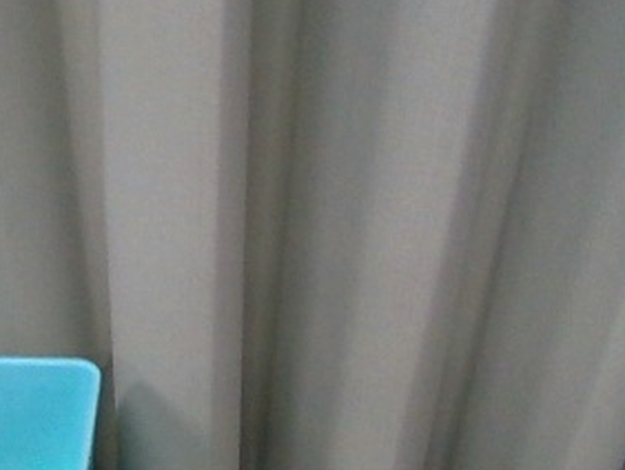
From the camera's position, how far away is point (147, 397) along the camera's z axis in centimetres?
45.6

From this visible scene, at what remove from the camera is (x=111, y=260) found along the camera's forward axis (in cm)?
42.7

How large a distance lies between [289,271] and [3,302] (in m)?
0.154

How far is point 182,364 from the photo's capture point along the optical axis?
441mm

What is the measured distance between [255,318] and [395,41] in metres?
0.164

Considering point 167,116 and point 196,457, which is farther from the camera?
point 196,457

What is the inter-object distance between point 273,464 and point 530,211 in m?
0.205

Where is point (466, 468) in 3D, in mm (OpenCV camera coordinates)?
(93, 143, 548)

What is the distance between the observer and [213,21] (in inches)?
14.19

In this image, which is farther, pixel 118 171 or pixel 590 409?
pixel 590 409

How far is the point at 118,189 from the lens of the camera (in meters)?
0.402

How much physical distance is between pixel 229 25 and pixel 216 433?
0.215 metres

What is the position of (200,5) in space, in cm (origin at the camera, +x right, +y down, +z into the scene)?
(-4.5, -9.0, 35.7)

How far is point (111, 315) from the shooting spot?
0.447 meters

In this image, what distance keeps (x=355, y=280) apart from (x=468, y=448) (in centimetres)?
15.5

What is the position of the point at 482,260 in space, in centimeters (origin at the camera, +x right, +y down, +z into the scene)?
(8.6, 1.4, 47.9)

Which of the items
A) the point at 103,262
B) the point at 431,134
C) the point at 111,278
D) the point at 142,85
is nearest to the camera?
the point at 142,85

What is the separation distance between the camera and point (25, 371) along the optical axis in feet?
1.420

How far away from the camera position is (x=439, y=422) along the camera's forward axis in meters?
0.509

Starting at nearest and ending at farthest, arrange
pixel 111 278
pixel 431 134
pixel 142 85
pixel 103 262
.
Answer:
pixel 142 85
pixel 431 134
pixel 111 278
pixel 103 262

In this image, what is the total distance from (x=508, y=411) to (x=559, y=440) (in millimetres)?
33

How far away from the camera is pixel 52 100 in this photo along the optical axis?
41.2 centimetres

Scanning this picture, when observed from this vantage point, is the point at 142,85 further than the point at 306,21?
No
